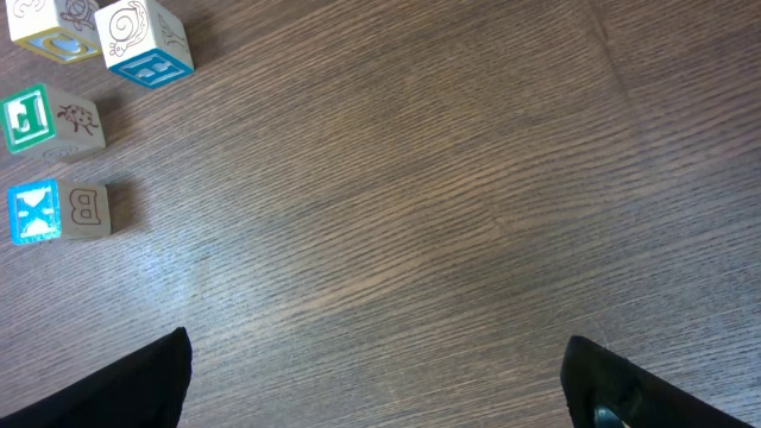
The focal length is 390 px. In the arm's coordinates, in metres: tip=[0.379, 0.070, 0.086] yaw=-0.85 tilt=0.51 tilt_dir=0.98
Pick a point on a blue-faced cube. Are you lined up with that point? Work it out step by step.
Blue-faced cube: at (144, 39)
Going straight down, the gripper lands at: (405, 294)
Offset right in the picture ~ -0.127 m
Offset up in the picture ~ 0.125 m
Picture right, in the arm's axes = (cos(yaw), sin(yaw)) = (cos(-0.85), sin(-0.85)) = (0.660, -0.751)
Picture up, in the arm's axes = (-sin(yaw), cos(yaw)) = (0.751, 0.660)
Move = offset right * picture right + offset up * picture up = -0.127 * (0.660, -0.751) + 0.125 * (0.751, 0.660) = (0.010, 0.178) m
Goal = tip + move = (0.379, 0.070) + (0.010, 0.178) = (0.389, 0.248) m
Length of the move = sqrt(0.010**2 + 0.178**2) = 0.178 m
Lined up (within 0.02 m)? 0.178 >= 0.02, so no
